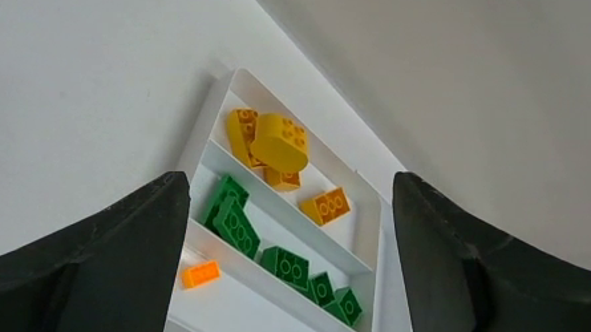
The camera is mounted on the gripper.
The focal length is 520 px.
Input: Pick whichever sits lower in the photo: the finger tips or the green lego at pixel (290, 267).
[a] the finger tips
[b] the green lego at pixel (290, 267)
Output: [b]
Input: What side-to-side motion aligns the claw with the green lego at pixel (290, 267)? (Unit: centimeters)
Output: 2.0 cm to the left
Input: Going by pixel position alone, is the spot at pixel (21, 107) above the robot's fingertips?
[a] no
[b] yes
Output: [b]
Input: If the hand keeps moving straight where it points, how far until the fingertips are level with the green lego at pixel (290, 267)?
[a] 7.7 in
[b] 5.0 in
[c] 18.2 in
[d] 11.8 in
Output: [b]
